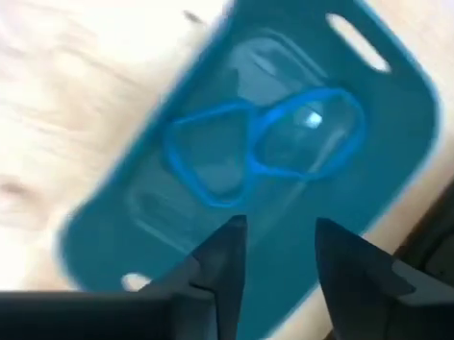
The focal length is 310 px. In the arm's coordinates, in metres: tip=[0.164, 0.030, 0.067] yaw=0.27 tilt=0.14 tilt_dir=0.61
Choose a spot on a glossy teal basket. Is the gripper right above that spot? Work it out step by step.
Glossy teal basket: pixel (288, 137)
Spot straight below the gripper: (255, 166)
Error right in the picture ≈ 0.019 m
Error up in the picture ≈ 0.017 m
Picture right, in the arm's axes = (cos(yaw), sin(yaw)) = (cos(0.27), sin(0.27)) = (0.964, 0.267)
Picture up, in the arm's axes = (-sin(yaw), cos(yaw)) = (-0.267, 0.964)
Move = error right × picture right + error up × picture up = 0.019 × (0.964, 0.267) + 0.017 × (-0.267, 0.964) = (0.014, 0.021) m
Goal = tip + move = (0.164, 0.030) + (0.014, 0.021) = (0.178, 0.051) m
Length of the move = √(0.014² + 0.021²) = 0.025 m
Lined up (within 0.02 m)? 0.025 ≥ 0.02, so no
